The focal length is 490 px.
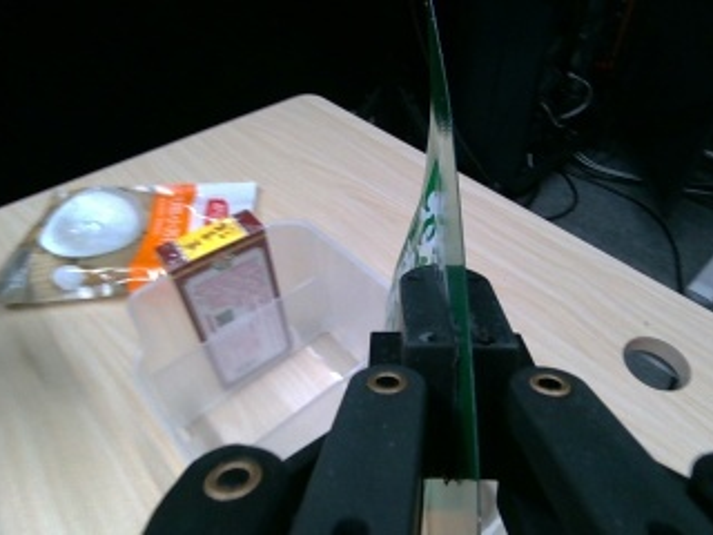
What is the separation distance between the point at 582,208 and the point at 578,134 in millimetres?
281

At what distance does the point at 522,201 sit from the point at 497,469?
1663mm

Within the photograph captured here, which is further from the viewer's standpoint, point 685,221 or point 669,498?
point 685,221

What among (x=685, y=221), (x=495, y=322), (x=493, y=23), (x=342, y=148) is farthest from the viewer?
(x=685, y=221)

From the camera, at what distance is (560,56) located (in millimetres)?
1500

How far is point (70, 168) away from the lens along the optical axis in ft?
3.049

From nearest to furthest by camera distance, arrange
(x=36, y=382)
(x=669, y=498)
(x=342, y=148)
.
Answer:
(x=669, y=498) < (x=36, y=382) < (x=342, y=148)

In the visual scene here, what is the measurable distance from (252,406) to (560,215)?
4.793 feet

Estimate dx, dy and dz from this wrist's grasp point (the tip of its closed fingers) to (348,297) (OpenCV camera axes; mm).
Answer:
(-22, 15, 234)

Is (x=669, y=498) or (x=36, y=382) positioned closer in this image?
(x=669, y=498)

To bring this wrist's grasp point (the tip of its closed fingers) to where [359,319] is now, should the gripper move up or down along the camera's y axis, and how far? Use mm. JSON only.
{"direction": "down", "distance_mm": 31}

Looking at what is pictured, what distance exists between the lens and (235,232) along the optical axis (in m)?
0.290

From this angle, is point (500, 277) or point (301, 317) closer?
point (301, 317)

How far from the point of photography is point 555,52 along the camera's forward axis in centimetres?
146.9

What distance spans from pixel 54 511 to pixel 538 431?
0.344 metres

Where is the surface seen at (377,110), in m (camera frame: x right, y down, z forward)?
(0.069, -0.496, 1.530)

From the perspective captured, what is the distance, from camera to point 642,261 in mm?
1397

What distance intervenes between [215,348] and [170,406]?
4.6 centimetres

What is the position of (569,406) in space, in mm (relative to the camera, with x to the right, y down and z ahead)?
(28, 18, 62)

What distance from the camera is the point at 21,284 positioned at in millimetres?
421

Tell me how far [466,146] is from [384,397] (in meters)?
1.599

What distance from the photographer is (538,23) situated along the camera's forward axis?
1216 millimetres

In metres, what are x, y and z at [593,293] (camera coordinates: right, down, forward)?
(0.208, 0.023, 0.409)

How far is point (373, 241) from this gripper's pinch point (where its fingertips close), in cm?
35.7

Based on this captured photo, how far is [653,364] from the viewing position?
37.7 cm

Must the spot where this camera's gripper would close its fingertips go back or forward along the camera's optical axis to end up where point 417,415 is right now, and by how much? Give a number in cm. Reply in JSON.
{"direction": "back", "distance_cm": 4.9}

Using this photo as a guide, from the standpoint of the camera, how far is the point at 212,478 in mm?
56
